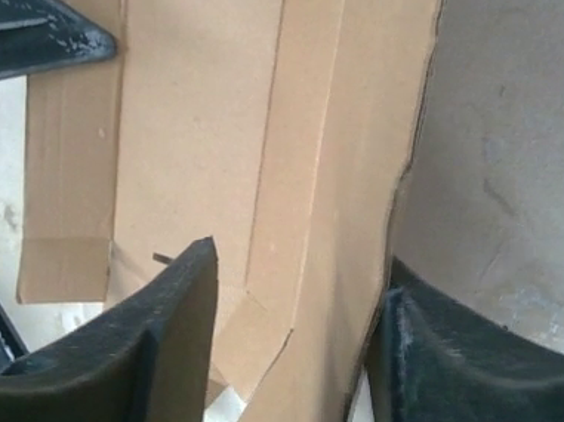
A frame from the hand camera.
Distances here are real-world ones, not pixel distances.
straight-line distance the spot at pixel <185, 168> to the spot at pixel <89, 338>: 22.2 cm.
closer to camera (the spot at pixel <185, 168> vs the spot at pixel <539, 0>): The spot at pixel <539, 0>.
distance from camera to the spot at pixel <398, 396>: 9.3 cm.
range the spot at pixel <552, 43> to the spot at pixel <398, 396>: 16.4 cm.
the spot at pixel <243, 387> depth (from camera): 28.3 cm.
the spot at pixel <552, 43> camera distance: 20.6 cm.
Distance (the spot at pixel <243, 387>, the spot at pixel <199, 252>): 16.8 cm.
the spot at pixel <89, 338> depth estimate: 8.7 cm.
